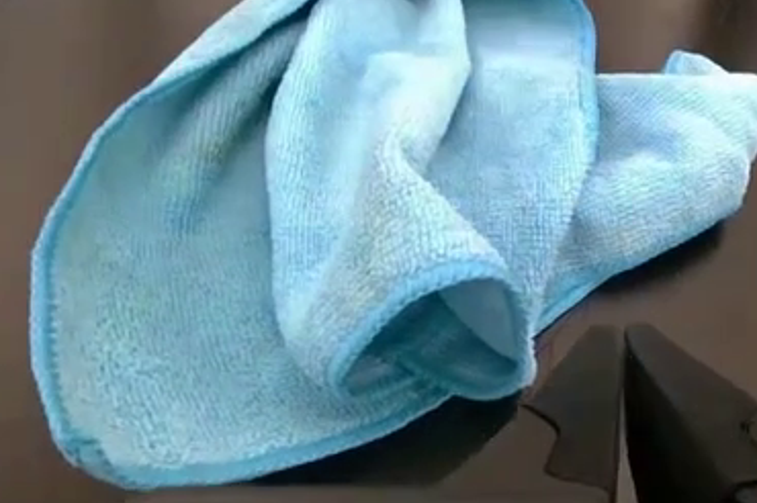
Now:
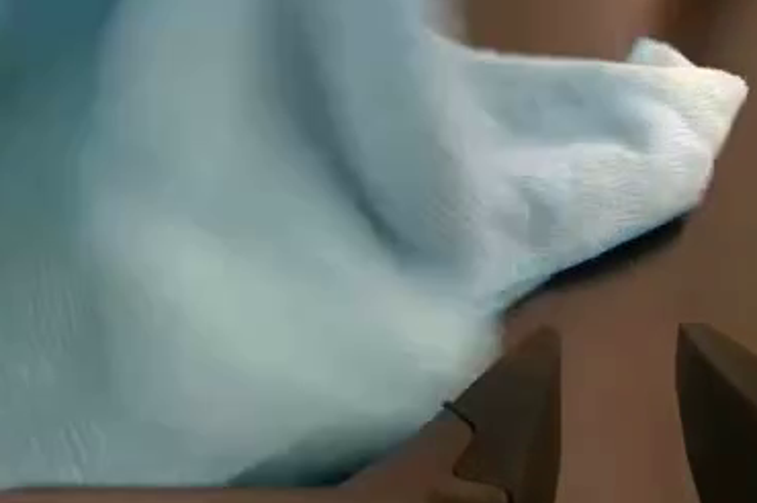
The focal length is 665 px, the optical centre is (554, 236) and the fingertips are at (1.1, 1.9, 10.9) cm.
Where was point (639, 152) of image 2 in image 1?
[673, 161]
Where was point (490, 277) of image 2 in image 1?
[542, 285]
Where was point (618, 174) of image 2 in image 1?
[653, 184]
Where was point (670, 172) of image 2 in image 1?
[704, 180]
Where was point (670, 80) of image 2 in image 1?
[704, 89]
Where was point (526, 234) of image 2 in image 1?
[570, 245]
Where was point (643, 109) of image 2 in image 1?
[677, 119]
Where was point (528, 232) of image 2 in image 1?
[572, 243]
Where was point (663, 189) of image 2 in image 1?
[699, 196]
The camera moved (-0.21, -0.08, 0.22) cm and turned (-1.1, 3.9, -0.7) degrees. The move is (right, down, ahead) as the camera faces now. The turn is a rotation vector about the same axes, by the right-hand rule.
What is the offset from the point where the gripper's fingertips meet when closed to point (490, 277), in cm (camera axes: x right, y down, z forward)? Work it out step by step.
Same point in image 1: (542, 285)
Lens distortion: small
Corrected for the turn = (542, 285) rotated by (1.1, -3.9, 0.7) degrees = (496, 272)
Parallax in x = 496 − 490 = 6 px, too small to triangulate
Estimated depth ≈ 20.0 cm
Right of the camera = (x − centre x) × depth ÷ focal length = (490 − 554) × 20.0 ÷ 665 = -1.9 cm
Down from the camera = (y − centre y) × depth ÷ focal length = (277 − 236) × 20.0 ÷ 665 = 1.2 cm
Offset = (right, down, depth) − fingertips = (-1.9, 1.2, 20.0) − (1.1, 1.9, 10.9) = (-3.0, -0.7, 9.1) cm
Is that point where the fingertips would close? no
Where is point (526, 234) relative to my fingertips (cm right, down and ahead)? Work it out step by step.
Same point in image 1: (570, 245)
Lens distortion: small
Corrected for the turn = (570, 245) rotated by (1.1, -3.9, 0.7) degrees = (525, 232)
Parallax in y = 232 − 234 = -2 px, too small to triangulate
Estimated depth ≈ 20.5 cm
Right of the camera = (x − centre x) × depth ÷ focal length = (526 − 554) × 20.5 ÷ 665 = -0.9 cm
Down from the camera = (y − centre y) × depth ÷ focal length = (234 − 236) × 20.5 ÷ 665 = -0.1 cm
Offset = (right, down, depth) − fingertips = (-0.9, -0.1, 20.5) − (1.1, 1.9, 10.9) = (-2.0, -2.0, 9.6) cm
Is that point where the fingertips would close? no
